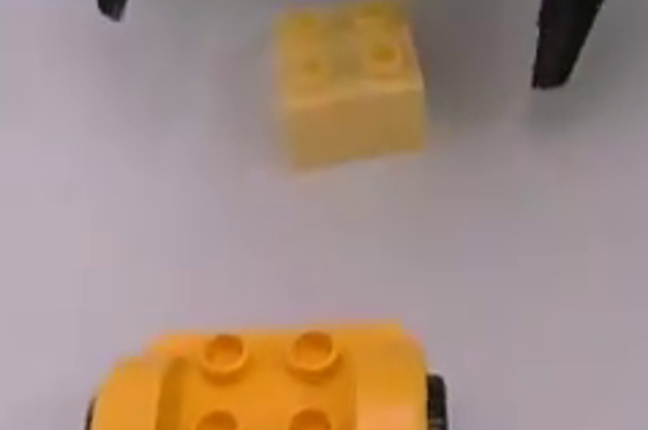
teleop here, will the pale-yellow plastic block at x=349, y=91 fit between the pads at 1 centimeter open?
no
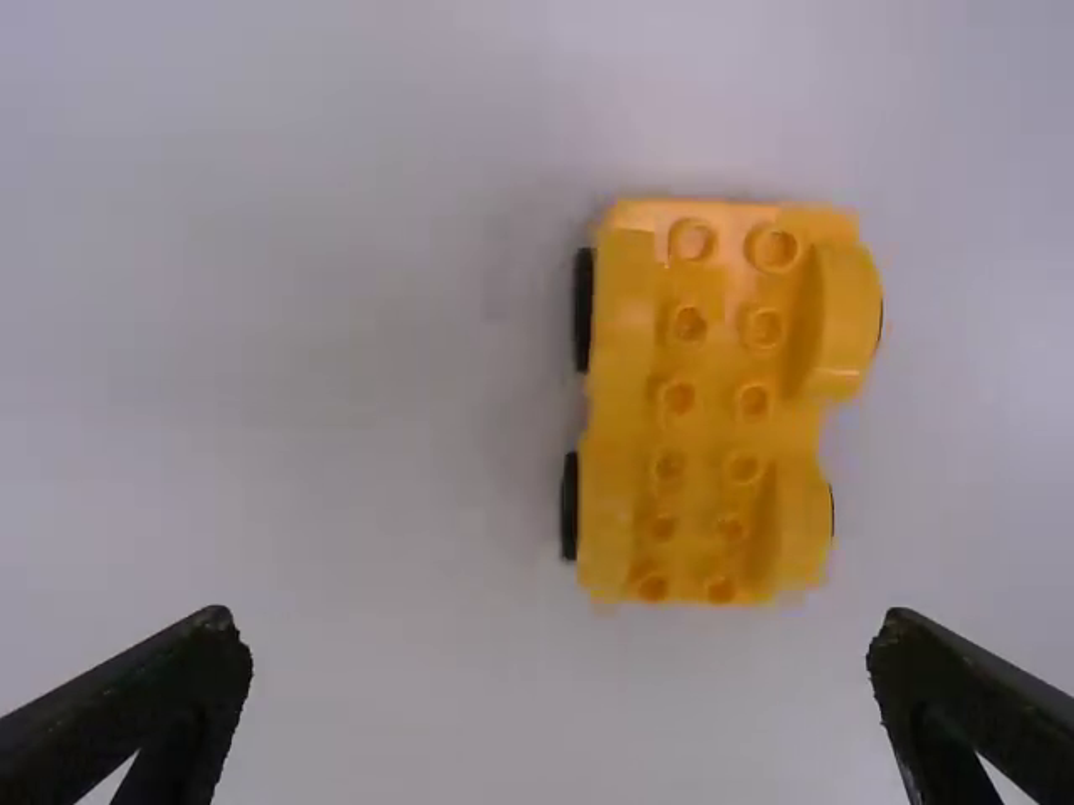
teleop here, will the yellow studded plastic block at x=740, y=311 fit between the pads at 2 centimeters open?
no
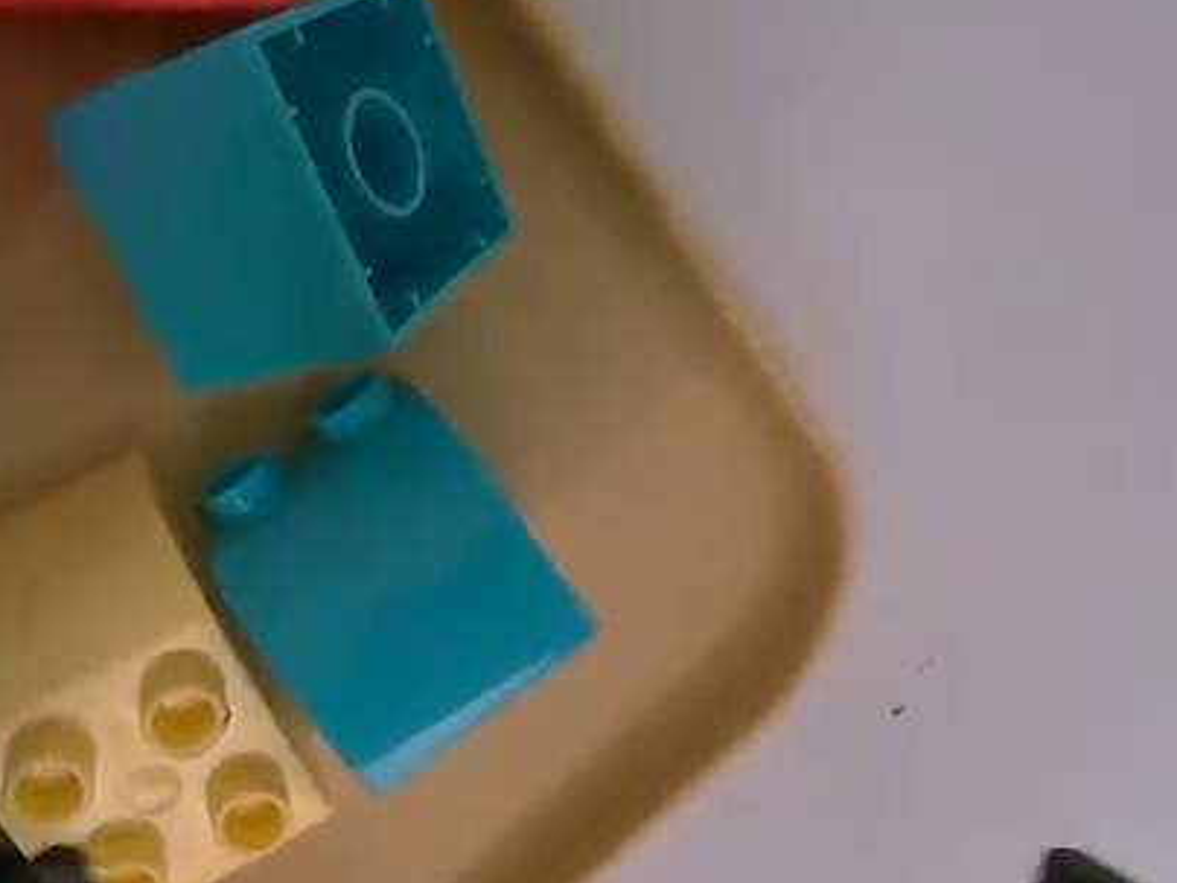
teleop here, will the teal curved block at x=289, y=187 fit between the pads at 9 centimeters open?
yes
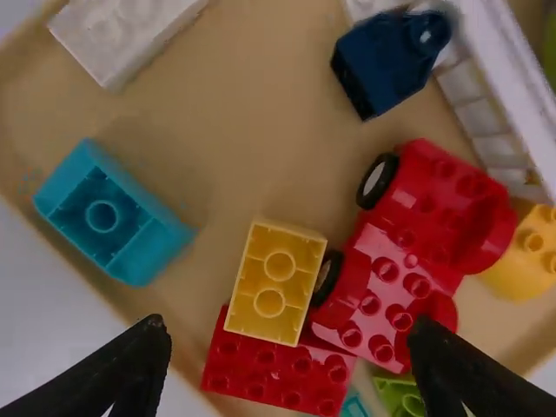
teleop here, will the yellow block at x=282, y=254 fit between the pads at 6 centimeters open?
yes
